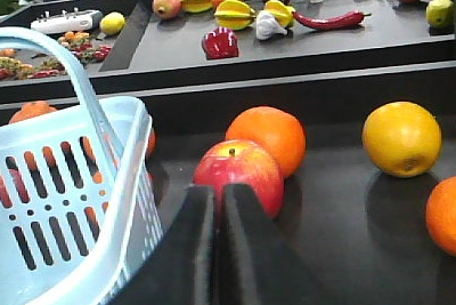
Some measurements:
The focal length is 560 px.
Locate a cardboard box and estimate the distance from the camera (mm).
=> I'd need a view that shows the cardboard box, and this one doesn't.
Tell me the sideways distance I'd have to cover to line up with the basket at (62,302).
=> 72 mm left, roughly.
